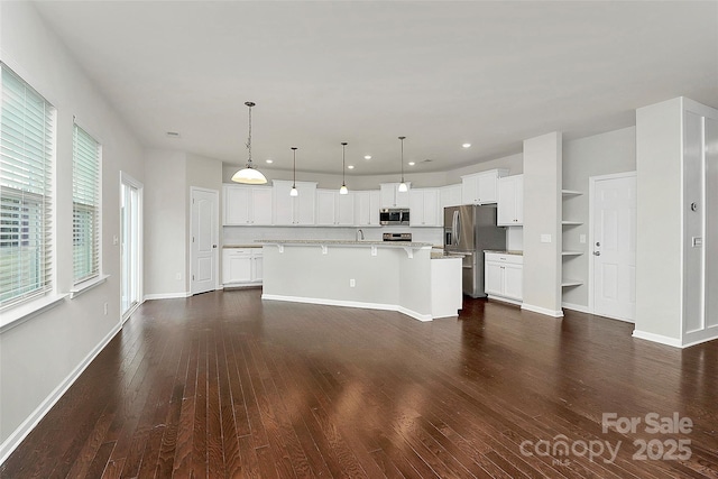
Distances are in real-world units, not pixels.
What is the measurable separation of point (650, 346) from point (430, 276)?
251cm

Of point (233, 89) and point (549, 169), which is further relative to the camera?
point (549, 169)

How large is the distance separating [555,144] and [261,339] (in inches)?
192

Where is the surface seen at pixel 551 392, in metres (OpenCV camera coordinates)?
(1.50, 1.19, 2.74)

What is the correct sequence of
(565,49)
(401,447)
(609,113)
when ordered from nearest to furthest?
(401,447) < (565,49) < (609,113)

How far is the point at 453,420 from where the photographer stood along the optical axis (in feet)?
7.65

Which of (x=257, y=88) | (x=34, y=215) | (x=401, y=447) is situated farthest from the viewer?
(x=257, y=88)

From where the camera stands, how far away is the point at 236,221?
779 centimetres

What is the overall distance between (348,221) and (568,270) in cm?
487

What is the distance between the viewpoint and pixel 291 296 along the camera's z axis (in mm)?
6211

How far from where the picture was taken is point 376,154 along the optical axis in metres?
6.69

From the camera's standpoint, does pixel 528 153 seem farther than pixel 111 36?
Yes

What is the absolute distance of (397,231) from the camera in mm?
8844

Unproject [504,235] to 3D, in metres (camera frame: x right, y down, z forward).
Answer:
(2.85, -0.09, 6.90)

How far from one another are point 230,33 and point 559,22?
2416mm

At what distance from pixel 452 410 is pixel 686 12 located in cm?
319

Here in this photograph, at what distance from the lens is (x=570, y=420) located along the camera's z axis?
234 centimetres

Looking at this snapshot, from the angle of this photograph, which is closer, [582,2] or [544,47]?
[582,2]

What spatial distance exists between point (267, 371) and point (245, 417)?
78 cm

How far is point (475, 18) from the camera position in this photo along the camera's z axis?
2.48 meters

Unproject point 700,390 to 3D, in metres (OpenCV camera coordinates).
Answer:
(2.70, 1.20, 2.79)

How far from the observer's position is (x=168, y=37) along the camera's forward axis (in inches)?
107

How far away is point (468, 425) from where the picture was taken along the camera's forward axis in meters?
2.27
